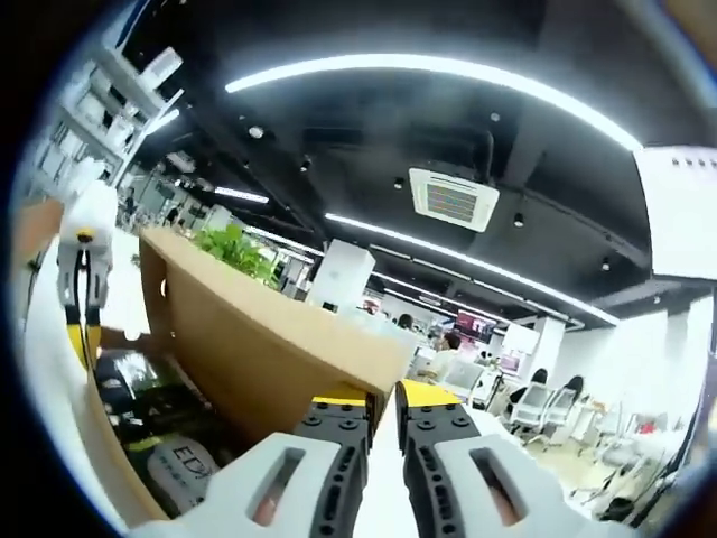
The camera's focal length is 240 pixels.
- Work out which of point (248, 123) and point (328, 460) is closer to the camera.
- Point (328, 460).
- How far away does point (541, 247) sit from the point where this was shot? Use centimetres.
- 286 cm.
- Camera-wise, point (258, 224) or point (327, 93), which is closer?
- Point (327, 93).
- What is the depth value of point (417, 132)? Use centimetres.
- 207 cm.
